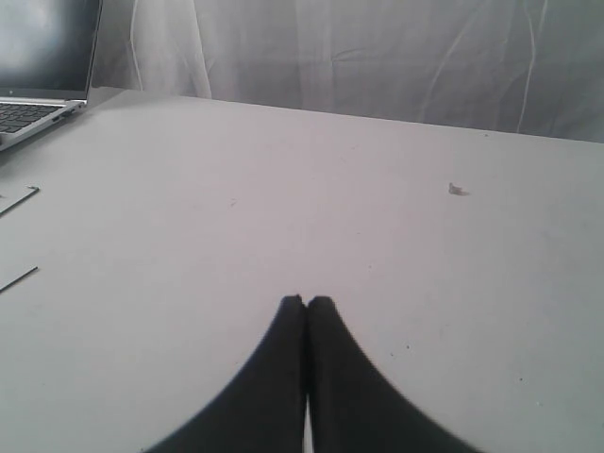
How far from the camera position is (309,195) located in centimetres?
54.9

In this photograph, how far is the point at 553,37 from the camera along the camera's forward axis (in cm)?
68.4

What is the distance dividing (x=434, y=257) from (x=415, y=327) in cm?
9.7

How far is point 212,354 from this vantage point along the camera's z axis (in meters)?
0.350

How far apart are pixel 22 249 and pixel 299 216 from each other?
278 mm

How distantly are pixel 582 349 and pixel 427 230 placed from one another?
0.175 metres

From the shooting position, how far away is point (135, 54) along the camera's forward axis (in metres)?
0.959

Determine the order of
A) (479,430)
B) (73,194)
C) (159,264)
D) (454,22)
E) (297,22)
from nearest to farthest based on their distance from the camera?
1. (479,430)
2. (159,264)
3. (73,194)
4. (454,22)
5. (297,22)

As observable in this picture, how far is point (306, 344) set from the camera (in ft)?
0.301

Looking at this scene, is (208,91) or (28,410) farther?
(208,91)

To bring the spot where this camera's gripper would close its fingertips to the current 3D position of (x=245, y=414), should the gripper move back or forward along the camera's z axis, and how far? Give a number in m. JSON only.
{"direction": "back", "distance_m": 0.051}

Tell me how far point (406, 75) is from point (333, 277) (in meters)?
0.486

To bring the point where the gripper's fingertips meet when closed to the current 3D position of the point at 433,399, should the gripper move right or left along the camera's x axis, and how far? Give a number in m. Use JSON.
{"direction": "right", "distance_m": 0.088}

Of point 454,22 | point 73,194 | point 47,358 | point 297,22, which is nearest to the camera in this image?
point 47,358

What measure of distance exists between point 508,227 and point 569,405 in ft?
0.696

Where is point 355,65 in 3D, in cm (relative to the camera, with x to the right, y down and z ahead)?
(9.4, -24.3, 80.9)

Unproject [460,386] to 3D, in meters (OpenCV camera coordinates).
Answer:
(0.111, 0.126, 0.327)

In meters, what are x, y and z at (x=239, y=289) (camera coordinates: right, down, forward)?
(-0.054, 0.074, 0.410)

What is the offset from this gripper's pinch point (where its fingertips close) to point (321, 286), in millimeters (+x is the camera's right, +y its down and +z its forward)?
(17, 40, 294)

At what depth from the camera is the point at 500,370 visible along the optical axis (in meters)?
0.339

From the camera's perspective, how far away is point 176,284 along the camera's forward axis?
416 mm

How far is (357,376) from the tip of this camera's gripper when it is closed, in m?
0.041

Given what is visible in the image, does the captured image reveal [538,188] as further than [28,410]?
Yes

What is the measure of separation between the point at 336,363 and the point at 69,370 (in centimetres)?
32.1

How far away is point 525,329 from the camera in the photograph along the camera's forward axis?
372mm

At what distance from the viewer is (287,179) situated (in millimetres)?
583

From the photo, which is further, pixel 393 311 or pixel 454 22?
pixel 454 22
